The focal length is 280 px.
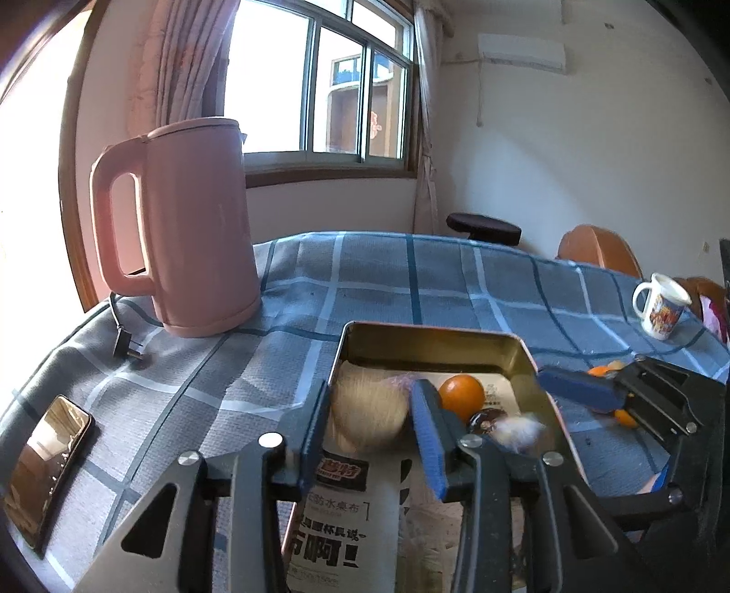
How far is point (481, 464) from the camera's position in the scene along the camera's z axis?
2.55 inches

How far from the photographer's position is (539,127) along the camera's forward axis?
164.4 cm

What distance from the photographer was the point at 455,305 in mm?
337

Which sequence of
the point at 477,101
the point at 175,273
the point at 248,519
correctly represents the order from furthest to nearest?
the point at 477,101
the point at 175,273
the point at 248,519

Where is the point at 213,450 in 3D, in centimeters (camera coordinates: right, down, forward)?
(-10.2, 9.1, 15.0)

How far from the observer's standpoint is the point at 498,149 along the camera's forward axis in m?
1.96

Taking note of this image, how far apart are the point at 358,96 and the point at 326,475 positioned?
199.1cm

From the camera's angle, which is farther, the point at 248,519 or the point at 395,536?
the point at 395,536

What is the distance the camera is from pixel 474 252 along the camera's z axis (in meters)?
0.39

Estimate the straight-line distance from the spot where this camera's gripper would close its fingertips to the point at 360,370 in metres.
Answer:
0.10

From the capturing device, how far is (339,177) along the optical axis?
143.5cm

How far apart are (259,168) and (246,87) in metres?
0.41

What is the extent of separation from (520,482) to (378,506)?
10.1 cm

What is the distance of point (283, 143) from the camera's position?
115.5 cm

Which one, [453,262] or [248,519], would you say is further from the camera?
[453,262]

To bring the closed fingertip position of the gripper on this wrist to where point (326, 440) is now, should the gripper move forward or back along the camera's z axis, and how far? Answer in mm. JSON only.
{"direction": "forward", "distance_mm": 36}

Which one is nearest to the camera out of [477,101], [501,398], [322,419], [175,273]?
[322,419]

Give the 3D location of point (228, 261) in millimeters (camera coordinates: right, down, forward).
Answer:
(-146, -56, 265)

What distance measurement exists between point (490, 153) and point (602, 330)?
2.37m

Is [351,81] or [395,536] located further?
[351,81]

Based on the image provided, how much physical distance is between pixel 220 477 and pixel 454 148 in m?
2.77

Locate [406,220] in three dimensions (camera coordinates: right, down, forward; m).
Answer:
(0.334, -0.809, 2.301)

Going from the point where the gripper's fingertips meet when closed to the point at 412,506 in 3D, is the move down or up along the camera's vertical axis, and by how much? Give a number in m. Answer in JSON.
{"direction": "down", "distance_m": 0.076}

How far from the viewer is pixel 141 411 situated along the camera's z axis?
0.16 meters

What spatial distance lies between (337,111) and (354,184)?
491mm

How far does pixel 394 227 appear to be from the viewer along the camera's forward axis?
2159 millimetres

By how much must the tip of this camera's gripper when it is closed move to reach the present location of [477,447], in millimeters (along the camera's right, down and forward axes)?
(33, 5, -59)
